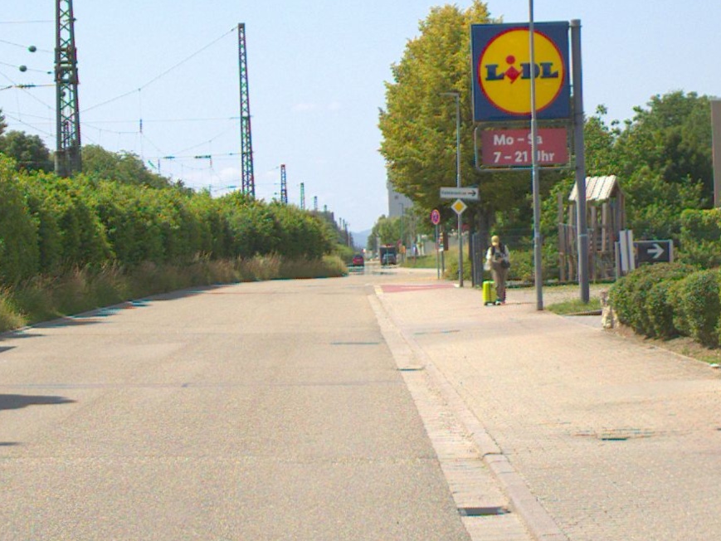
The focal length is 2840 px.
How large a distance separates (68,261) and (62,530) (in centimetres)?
5121

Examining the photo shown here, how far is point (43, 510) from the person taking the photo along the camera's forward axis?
15834 millimetres

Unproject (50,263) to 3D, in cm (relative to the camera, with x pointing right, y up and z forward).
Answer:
(-675, 16, 6185)

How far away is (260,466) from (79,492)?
2133mm

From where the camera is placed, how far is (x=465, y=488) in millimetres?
17283

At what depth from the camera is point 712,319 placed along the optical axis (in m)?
35.4

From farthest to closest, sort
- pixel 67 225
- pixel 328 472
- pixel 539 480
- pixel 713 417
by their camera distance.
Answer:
pixel 67 225 > pixel 713 417 > pixel 328 472 > pixel 539 480

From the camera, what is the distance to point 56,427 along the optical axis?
22786 mm

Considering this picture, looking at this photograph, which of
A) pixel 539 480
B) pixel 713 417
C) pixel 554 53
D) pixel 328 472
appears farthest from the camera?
pixel 554 53

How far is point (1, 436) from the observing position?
71.4ft

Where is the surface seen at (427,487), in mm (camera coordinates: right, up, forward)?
(408, -1315, 17317)

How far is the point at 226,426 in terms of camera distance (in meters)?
22.8

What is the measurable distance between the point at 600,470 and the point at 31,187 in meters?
41.2

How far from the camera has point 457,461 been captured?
1924cm

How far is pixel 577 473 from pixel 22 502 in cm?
358

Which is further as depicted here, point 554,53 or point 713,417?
point 554,53

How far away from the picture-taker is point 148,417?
23.9m

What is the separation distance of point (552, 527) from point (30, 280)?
40188 mm

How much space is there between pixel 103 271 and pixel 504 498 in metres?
55.2

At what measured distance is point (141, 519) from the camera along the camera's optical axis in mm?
15460

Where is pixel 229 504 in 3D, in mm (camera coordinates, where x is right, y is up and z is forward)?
(-754, -1335, 16330)

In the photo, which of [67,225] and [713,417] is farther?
[67,225]

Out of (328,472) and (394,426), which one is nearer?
(328,472)
